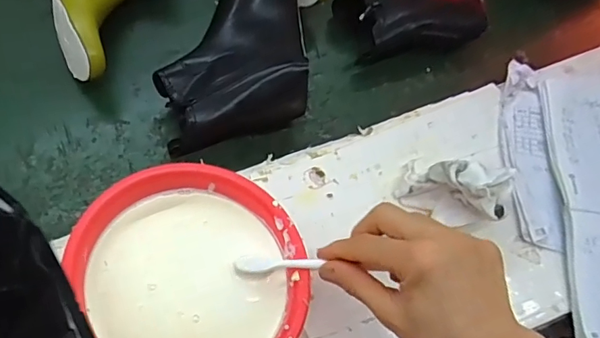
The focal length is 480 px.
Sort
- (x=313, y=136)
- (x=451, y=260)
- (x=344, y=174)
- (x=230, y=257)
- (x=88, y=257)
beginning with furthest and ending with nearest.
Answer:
(x=313, y=136) → (x=344, y=174) → (x=230, y=257) → (x=88, y=257) → (x=451, y=260)

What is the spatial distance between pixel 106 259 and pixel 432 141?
358 mm

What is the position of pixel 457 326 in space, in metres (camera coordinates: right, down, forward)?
(0.093, 0.097, 0.313)

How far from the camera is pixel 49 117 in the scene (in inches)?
20.80

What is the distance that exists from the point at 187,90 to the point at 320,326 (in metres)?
0.283

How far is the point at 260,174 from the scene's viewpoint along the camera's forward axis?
0.499 metres

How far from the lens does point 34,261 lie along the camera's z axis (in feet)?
0.777

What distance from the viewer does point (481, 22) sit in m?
0.641

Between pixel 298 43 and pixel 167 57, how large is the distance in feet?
0.534

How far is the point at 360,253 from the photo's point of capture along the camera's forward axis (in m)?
0.352

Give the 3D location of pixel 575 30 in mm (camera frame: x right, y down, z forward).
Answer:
(329, -167, 707)

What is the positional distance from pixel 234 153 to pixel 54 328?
1.063 ft

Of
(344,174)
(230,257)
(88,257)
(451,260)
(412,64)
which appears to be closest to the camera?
(451,260)

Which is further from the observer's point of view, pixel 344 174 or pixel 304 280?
pixel 344 174

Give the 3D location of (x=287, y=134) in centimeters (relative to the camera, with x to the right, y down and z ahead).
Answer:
(-1.9, -3.8, 56.8)

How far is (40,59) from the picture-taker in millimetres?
575

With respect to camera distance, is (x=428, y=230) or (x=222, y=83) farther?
(x=222, y=83)

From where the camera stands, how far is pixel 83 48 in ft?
1.635

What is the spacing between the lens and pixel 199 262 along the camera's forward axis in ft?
1.290

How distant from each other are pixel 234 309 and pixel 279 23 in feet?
1.148

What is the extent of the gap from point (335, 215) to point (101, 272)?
234 millimetres

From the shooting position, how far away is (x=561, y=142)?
56.8 cm

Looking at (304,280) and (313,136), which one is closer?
(304,280)
